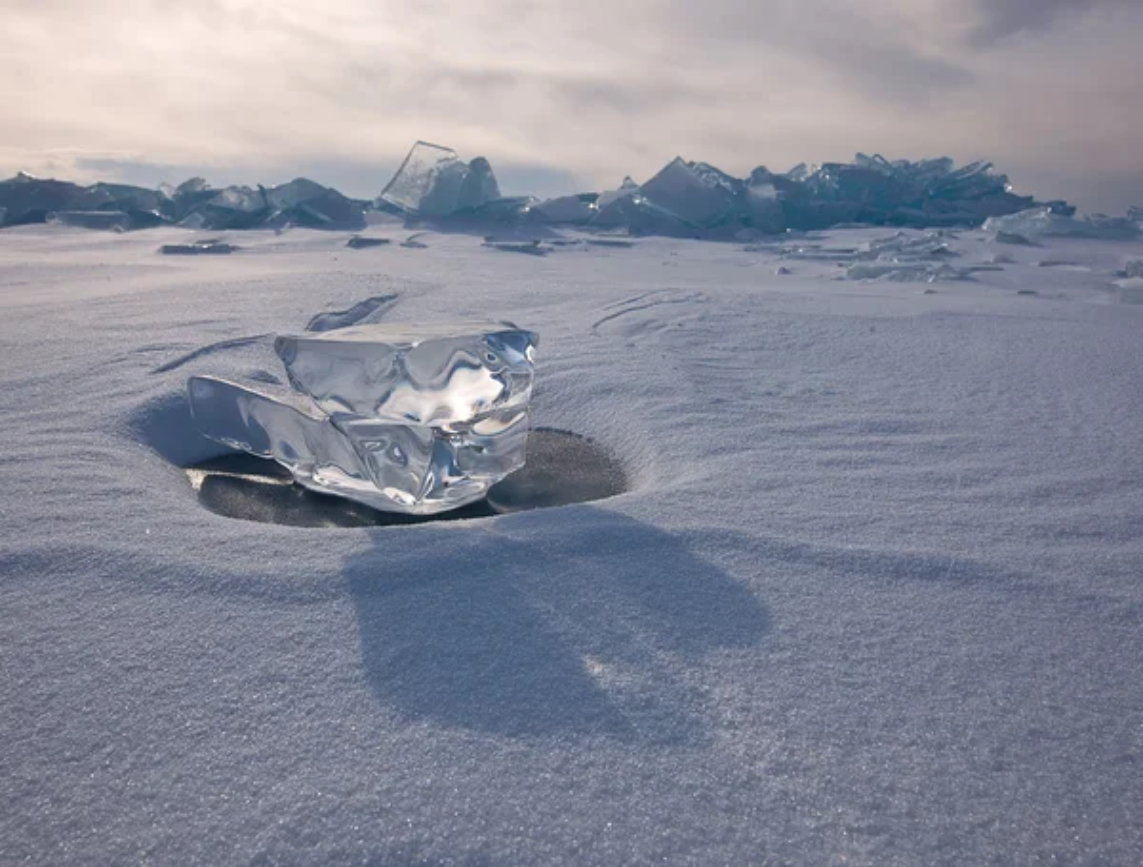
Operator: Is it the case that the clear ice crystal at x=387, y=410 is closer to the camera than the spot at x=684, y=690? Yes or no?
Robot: No
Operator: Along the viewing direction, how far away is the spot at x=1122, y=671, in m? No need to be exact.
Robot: About 0.84 metres.
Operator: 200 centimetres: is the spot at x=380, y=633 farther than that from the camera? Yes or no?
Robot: No
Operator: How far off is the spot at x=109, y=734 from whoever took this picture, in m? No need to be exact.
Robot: About 0.77 metres.
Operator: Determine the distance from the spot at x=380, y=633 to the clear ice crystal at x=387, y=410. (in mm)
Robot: ~376 millimetres
